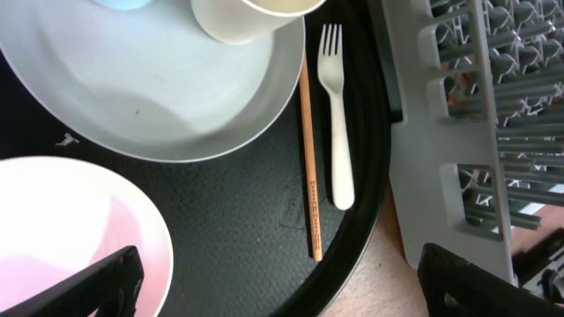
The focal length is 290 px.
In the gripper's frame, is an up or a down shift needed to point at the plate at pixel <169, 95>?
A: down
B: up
B
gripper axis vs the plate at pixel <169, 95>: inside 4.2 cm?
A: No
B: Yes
A
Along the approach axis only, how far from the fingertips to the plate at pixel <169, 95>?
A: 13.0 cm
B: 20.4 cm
A
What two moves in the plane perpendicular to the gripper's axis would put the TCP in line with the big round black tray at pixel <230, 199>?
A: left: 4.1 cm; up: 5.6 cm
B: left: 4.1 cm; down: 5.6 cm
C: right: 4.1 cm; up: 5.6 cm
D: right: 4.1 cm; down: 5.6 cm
B
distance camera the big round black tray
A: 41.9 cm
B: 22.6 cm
B
